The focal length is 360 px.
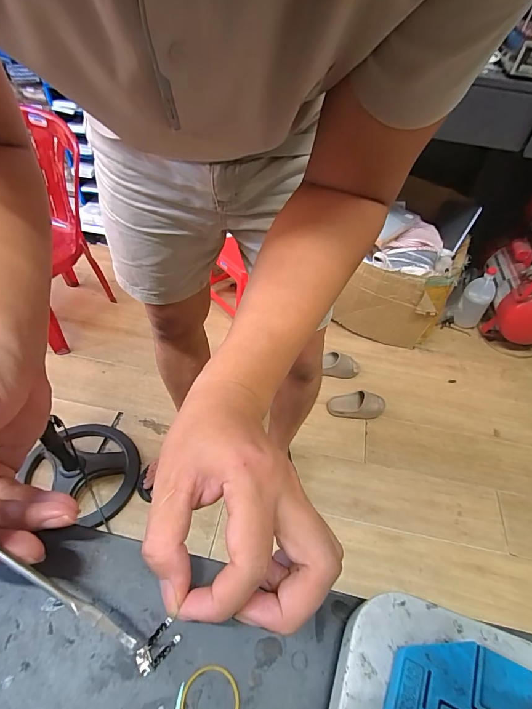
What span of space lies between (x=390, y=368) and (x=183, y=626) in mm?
1296

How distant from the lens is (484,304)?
1483 mm

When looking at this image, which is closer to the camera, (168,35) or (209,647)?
(209,647)

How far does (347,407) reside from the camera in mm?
1197

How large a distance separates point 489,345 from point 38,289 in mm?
1605

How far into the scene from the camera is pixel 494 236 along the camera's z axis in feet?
5.011

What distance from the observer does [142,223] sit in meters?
0.571

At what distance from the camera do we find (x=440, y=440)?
1.165 metres

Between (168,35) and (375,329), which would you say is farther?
(375,329)

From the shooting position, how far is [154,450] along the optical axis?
106.9 cm

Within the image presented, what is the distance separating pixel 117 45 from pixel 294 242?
16.1 cm

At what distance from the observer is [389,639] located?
157mm

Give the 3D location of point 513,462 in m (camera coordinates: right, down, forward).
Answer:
(0.773, 0.343, 1.105)

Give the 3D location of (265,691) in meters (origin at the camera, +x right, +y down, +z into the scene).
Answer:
(0.000, 0.163, 0.159)

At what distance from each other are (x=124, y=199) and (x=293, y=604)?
56.6 cm

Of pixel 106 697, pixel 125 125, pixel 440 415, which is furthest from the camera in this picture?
pixel 440 415

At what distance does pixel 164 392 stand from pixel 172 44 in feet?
3.610

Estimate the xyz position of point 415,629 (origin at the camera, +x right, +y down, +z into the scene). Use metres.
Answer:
(0.071, 0.132, 0.160)

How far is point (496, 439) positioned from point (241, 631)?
4.184 feet

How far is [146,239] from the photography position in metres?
0.586

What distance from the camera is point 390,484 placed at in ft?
3.488

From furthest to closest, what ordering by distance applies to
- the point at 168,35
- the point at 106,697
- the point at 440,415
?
1. the point at 440,415
2. the point at 168,35
3. the point at 106,697

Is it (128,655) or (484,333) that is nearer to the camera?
(128,655)
